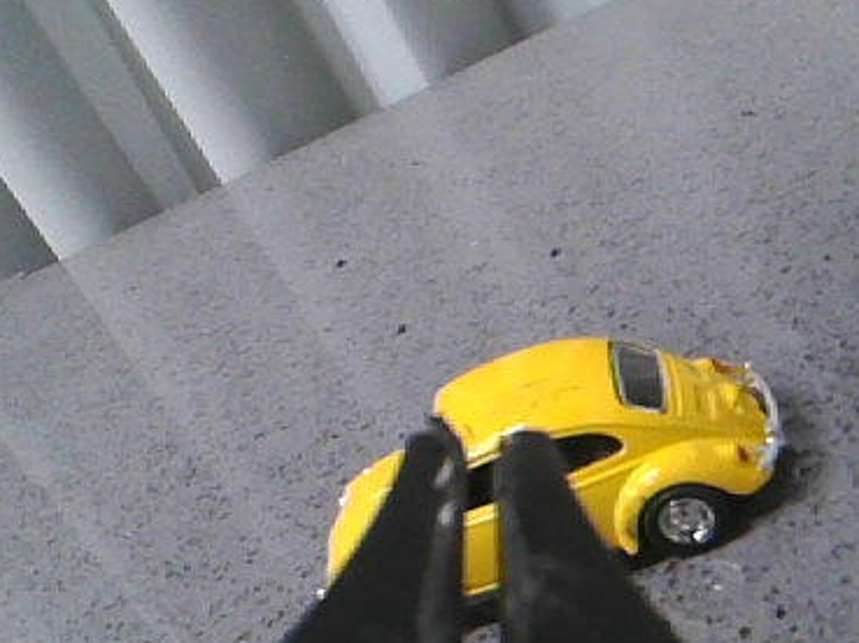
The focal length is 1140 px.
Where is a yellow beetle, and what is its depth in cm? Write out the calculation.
Pixel: (666, 436)
Edge pixels: (585, 339), (633, 553)
Apparent span = sqrt((633 - 585)**2 + (553 - 339)**2) = 219 px
Real span ~ 4.6 cm
Distance from the camera = focal length * real span / apparent span = 1140 * 4.6 / 219 = 23.9 cm
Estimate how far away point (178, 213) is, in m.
0.691
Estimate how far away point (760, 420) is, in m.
0.243
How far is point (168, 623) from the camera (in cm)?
30.7
